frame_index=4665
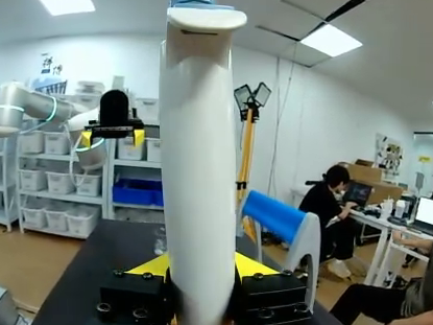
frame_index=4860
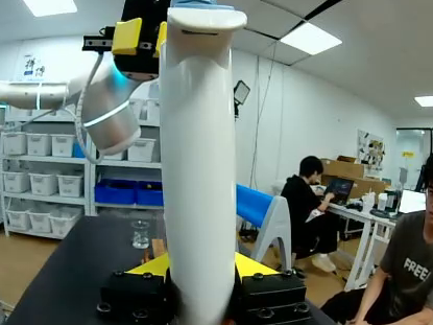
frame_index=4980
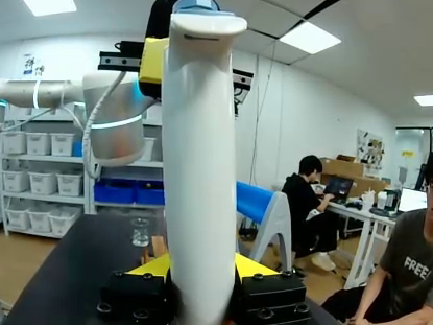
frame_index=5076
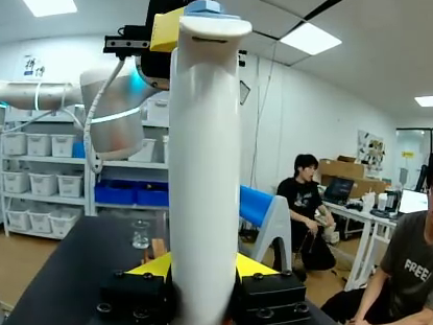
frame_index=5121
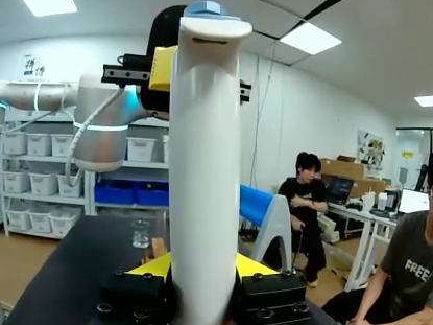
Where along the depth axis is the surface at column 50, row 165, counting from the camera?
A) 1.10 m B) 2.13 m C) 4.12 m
B) 2.13 m
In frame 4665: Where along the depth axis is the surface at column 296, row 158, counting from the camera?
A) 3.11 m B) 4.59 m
A) 3.11 m
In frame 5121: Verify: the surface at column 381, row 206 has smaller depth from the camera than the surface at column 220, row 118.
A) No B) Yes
A) No
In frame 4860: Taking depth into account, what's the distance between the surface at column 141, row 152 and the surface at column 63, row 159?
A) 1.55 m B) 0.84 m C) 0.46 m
B) 0.84 m
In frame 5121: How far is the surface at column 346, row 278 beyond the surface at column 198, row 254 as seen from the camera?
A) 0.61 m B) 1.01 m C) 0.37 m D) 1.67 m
D) 1.67 m
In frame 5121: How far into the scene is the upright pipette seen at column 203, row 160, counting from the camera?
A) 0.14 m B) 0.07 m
B) 0.07 m
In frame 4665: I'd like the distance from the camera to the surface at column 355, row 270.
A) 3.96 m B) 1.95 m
B) 1.95 m
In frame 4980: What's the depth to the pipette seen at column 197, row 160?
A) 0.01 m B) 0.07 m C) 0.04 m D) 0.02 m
B) 0.07 m
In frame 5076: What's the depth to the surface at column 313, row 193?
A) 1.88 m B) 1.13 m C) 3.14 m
A) 1.88 m
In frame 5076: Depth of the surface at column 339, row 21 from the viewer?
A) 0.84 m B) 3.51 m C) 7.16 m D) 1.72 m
D) 1.72 m
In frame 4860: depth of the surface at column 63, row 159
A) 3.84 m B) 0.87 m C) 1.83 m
C) 1.83 m
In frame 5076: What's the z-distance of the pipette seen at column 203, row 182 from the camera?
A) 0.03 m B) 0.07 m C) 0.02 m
B) 0.07 m
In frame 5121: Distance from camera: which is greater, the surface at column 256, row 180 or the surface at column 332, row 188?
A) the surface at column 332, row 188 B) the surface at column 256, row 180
B) the surface at column 256, row 180
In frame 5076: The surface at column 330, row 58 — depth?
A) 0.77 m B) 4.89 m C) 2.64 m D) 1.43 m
C) 2.64 m
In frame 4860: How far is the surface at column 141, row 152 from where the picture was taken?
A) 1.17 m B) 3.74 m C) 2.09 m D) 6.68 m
C) 2.09 m
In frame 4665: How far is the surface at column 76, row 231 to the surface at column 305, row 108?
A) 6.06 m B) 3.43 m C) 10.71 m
B) 3.43 m
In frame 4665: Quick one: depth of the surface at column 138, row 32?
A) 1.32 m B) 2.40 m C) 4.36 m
B) 2.40 m
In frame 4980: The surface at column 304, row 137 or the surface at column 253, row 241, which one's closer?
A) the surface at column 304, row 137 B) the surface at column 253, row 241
B) the surface at column 253, row 241
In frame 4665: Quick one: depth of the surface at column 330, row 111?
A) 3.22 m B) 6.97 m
A) 3.22 m
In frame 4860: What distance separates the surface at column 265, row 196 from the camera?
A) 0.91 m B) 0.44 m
B) 0.44 m
